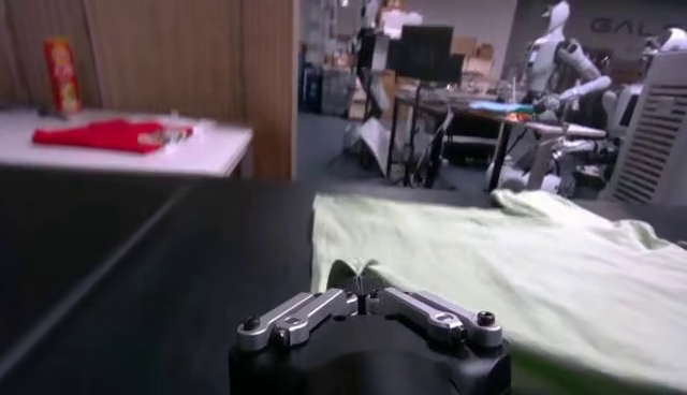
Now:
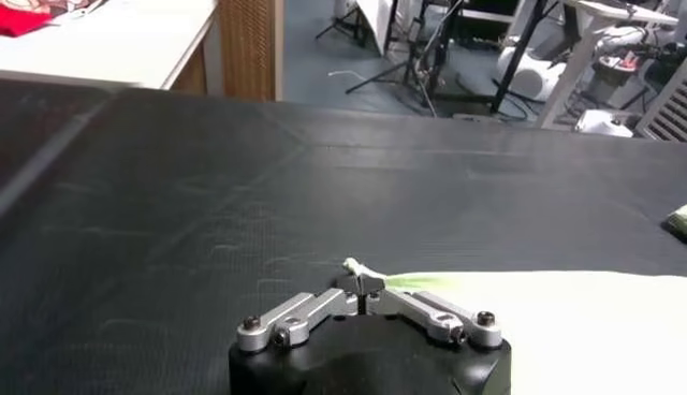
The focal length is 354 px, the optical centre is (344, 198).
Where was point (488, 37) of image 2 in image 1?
[479, 156]
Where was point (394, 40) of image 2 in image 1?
[395, 163]
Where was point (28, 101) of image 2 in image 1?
[157, 182]
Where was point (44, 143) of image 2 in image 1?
[169, 197]
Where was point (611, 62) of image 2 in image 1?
[587, 170]
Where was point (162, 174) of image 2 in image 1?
[229, 209]
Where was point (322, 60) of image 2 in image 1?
[333, 181]
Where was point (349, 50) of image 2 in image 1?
[356, 173]
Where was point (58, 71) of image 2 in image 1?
[168, 170]
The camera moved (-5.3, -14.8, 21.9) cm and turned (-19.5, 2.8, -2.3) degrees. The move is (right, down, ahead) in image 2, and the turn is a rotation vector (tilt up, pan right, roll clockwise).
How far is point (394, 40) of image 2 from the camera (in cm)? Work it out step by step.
Match in image 1: (395, 163)
Lens distortion: small
With the camera's turn undone = (395, 163) rotated by (19.5, -2.8, 2.3) degrees = (385, 35)
Parallax in x = 385 - 394 = -9 px, too small to triangulate
Estimated depth ~ 300.1 cm
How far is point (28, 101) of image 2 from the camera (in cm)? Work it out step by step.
Match in image 1: (157, 182)
Lens distortion: small
With the camera's turn undone = (157, 182) rotated by (19.5, -2.8, 2.3) degrees = (121, 43)
Parallax in x = 121 - 28 = 93 px
Pixels from centre = 121 - 344 = -223 px
Depth = (focal length * move right - pixels from centre * move ahead) / parallax = (354 * (-5.3) - (-223) * 21.9) / 93 = (-1876.2 - (-4883.7)) / 93 = 3007.5 / 93 = 32.3 cm
